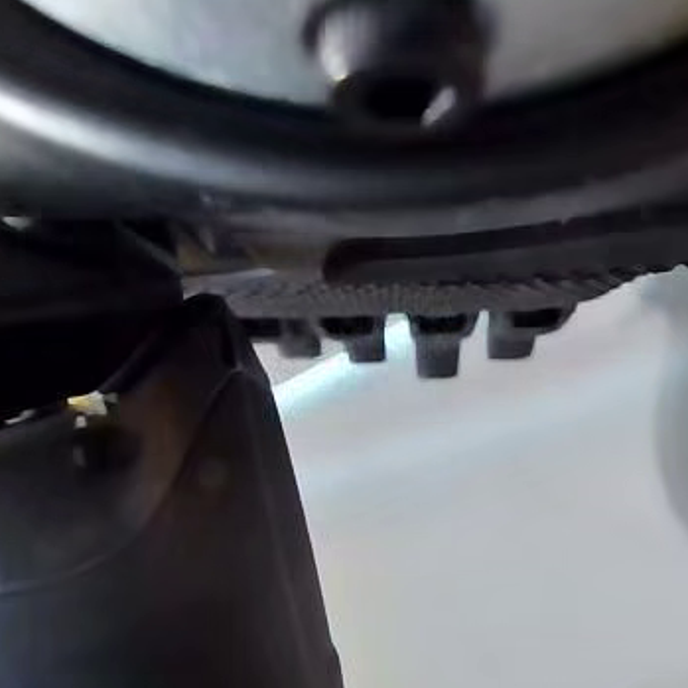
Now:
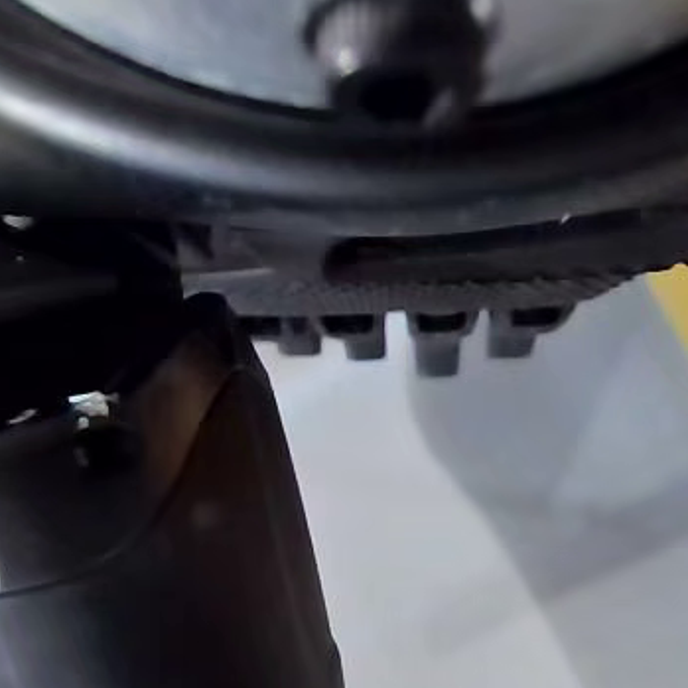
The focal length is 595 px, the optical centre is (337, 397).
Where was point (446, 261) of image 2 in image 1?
on the gripper
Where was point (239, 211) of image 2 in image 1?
on the gripper
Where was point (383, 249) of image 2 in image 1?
on the gripper
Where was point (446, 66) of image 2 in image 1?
on the gripper
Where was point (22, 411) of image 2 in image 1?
on the gripper
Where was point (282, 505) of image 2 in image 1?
on the gripper
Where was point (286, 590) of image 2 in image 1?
on the gripper
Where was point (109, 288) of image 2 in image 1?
on the gripper
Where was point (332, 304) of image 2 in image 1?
on the gripper
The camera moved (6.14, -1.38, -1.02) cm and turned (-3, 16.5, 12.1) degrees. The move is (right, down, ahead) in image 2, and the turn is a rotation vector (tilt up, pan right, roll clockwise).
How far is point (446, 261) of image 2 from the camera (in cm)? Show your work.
Match in image 1: it moves with the camera, so can't triangulate
Depth by eye ≈ 7.4 cm
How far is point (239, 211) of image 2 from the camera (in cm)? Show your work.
Match in image 1: it moves with the camera, so can't triangulate
Depth by eye ≈ 6.0 cm
